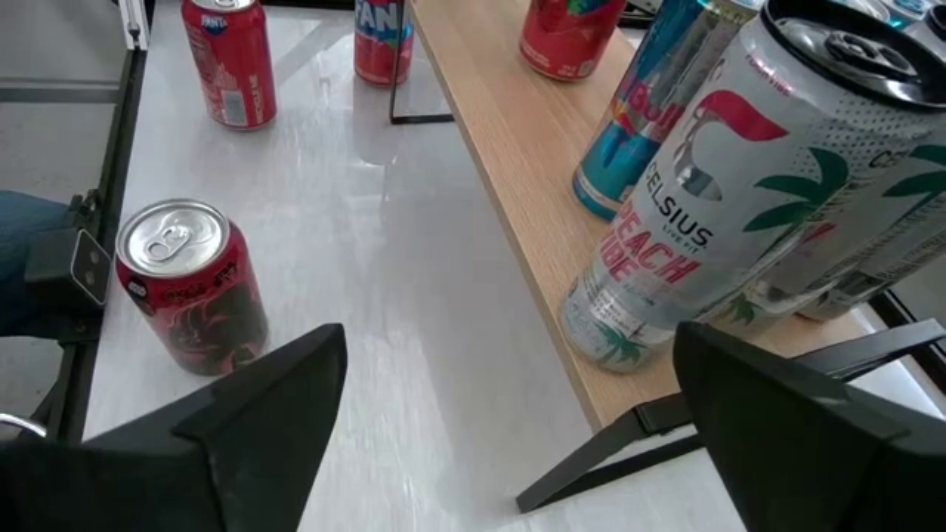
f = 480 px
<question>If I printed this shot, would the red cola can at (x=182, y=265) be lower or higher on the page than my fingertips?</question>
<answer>higher</answer>
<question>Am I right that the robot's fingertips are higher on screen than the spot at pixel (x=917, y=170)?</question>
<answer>no</answer>
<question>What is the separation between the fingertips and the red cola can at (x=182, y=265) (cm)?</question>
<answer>21.4</answer>
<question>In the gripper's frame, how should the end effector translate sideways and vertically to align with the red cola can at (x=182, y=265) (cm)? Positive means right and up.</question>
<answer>[-16.2, -3.3]</answer>
